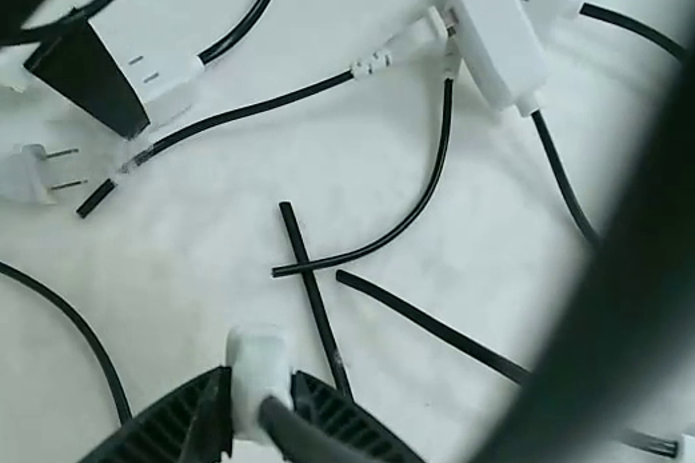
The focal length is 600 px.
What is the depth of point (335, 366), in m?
0.21
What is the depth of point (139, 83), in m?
0.25
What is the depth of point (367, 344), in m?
0.22
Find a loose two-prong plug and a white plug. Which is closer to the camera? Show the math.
Loose two-prong plug: at (16, 176), depth ≈ 24.2 cm
White plug: at (252, 360), depth ≈ 12.4 cm
Compare the depths: 12.4 < 24.2
Closer to the camera: white plug
